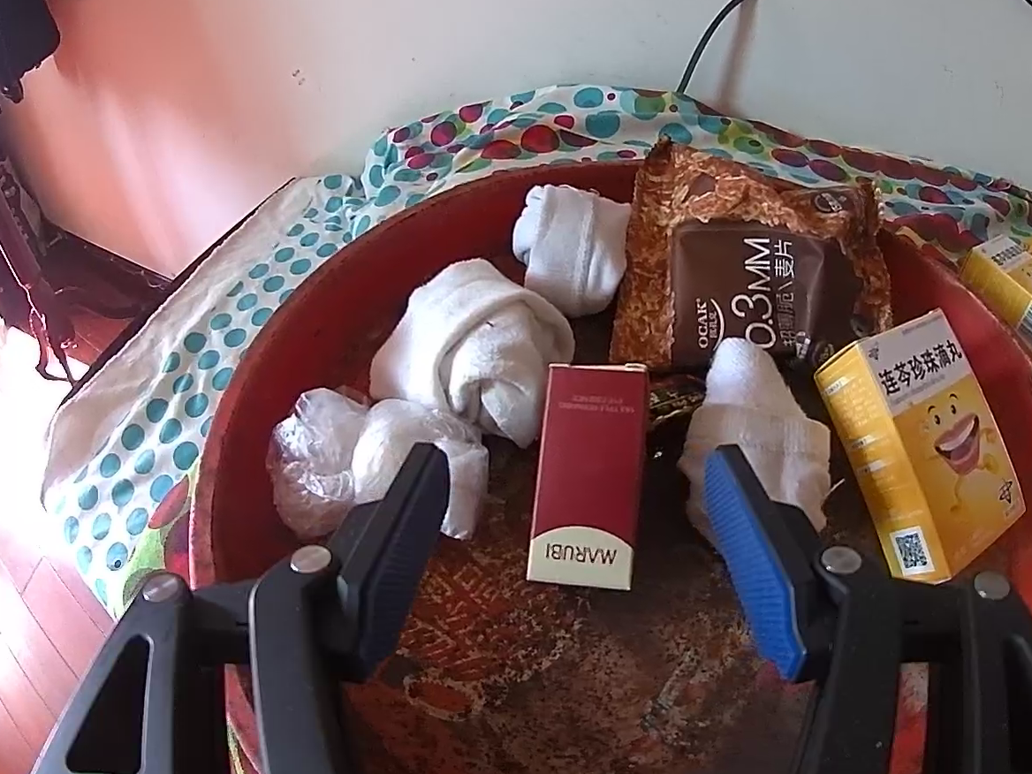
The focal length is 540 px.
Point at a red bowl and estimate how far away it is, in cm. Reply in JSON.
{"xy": [459, 759], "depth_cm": 11.0}
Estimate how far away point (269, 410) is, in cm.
16.6
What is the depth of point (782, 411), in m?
0.16
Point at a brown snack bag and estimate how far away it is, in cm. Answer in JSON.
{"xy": [733, 249], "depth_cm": 21.3}
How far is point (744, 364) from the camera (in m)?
0.17
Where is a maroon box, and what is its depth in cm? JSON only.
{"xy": [595, 408], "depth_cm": 15.0}
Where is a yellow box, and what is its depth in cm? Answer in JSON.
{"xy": [910, 413], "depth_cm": 14.8}
